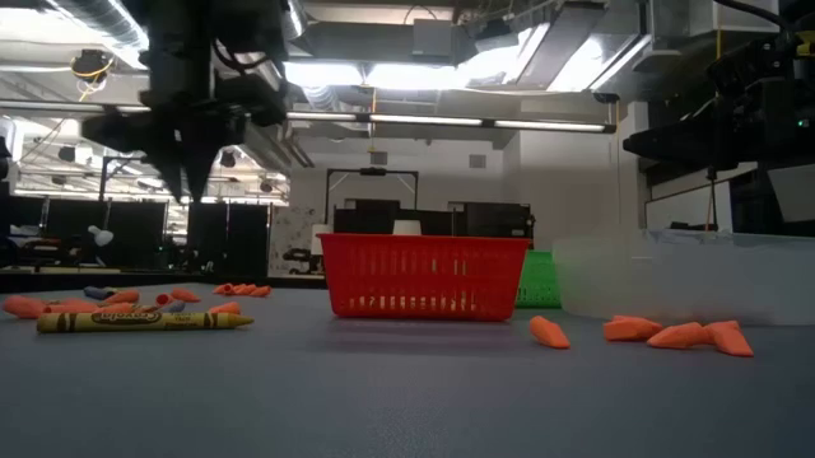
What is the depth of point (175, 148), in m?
0.40
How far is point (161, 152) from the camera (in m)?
0.38
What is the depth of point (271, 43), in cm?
42.6
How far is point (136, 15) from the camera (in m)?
0.42
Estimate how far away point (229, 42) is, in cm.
41.6
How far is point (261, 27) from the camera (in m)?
0.41
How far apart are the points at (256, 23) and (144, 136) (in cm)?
15.2
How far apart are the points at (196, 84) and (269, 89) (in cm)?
7.1
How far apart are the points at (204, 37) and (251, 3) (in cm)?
5.8
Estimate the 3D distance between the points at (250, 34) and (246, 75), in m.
0.08
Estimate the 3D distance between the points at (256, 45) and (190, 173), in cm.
15.1
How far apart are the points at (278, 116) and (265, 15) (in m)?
0.10
